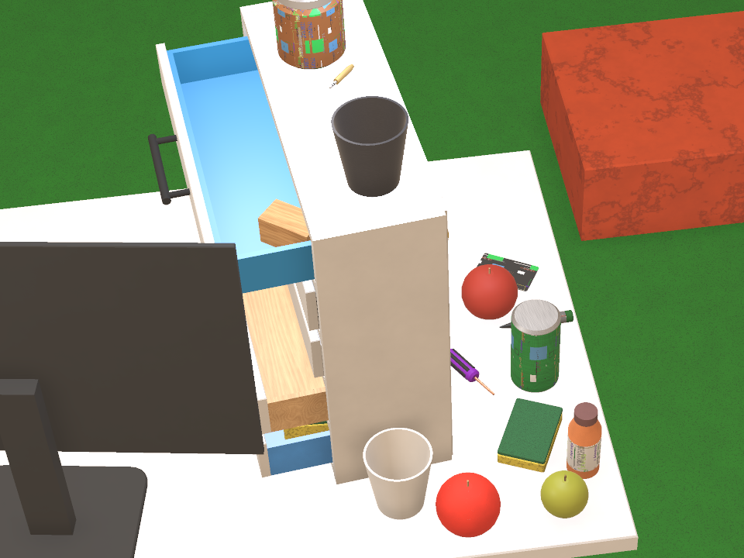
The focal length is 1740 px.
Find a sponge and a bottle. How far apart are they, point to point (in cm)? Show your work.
Sponge: at (530, 435), depth ≈ 229.6 cm
Bottle: at (584, 441), depth ≈ 221.7 cm
Offset in the image plane ≈ 6.2 cm
Depth offset = 229.6 - 221.7 = 7.9 cm
Distance = √(offset in the image plane² + depth offset²) = √(6.2² + 7.9²) = 10.0 cm
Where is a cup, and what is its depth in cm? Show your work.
Position in the image: (371, 143)
Edges: (369, 96), (369, 196)
Apparent size = 196 - 96 = 100 px
Actual size ≈ 11.6 cm
Depth = focal length × actual size / apparent size = 1740 × 11.6 / 100 = 201.8 cm
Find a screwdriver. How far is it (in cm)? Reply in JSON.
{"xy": [466, 368], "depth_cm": 239.2}
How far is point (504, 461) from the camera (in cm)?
228.8
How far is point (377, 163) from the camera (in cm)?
197.9
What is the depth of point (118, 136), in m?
4.08
